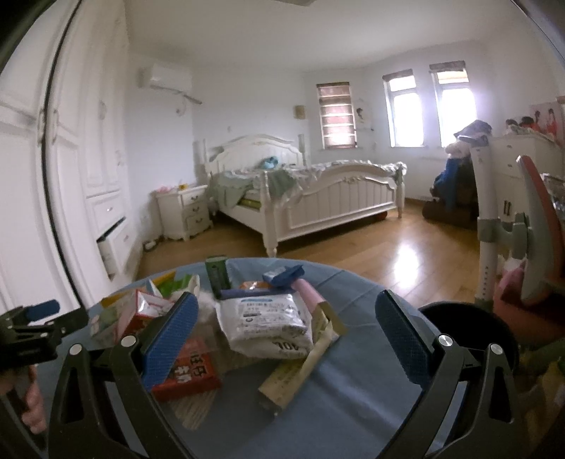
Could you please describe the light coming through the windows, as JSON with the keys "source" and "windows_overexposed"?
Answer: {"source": "daylight", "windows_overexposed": true}
For this image, determine the depth of the white plastic packet at x=265, y=317.
Answer: 0.20 meters
Who's closer to the camera, pixel x=367, y=263 or the tan wrapper at x=299, y=370?
Answer: the tan wrapper at x=299, y=370
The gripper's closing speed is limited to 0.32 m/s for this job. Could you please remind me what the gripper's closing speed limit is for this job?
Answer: The gripper's closing speed limit is 0.32 m/s.
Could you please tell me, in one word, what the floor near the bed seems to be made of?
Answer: Wood
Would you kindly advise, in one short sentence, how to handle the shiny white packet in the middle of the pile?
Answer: Please grip it gently and lift it slowly, as it looks soft and crinkly and is surrounded by other items.
Say how far the tan wrapper at x=299, y=370 is from the red box at x=191, y=370.
Answer: 0.10 meters
What's the 3D distance pixel x=351, y=192 to the white plastic packet at x=265, y=317?
Answer: 2.02 meters
